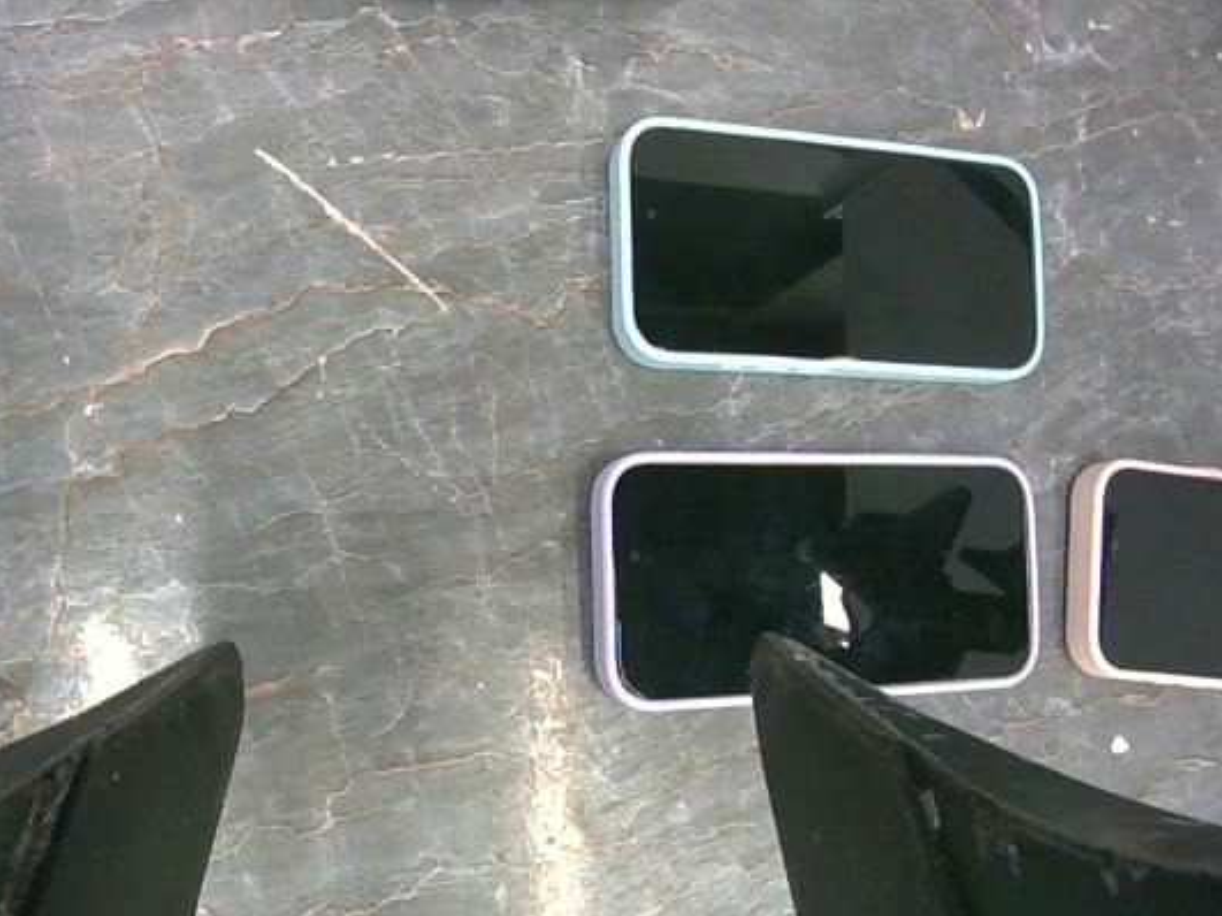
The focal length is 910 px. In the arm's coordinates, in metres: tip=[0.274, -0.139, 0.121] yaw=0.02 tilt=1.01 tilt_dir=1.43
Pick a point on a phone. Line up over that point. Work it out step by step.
Phone: pixel (776, 252)
Where the gripper would land: (405, 662)
Offset right in the image ≈ 0.112 m
Offset up in the image ≈ 0.127 m
Image right, in the arm's axes = (cos(yaw), sin(yaw)) = (cos(0.02), sin(0.02)) = (1.000, 0.020)
Image up, in the arm's axes = (-sin(yaw), cos(yaw)) = (-0.020, 1.000)
Move = offset right × image right + offset up × image up = 0.112 × (1.000, 0.020) + 0.127 × (-0.020, 1.000) = (0.109, 0.129) m
New position = tip + move = (0.274, -0.139) + (0.109, 0.129) = (0.383, -0.010) m
Distance to move = √(0.109² + 0.129²) = 0.169 m
Already lined up (within 0.02 m)? 0.169 ≥ 0.02, so no
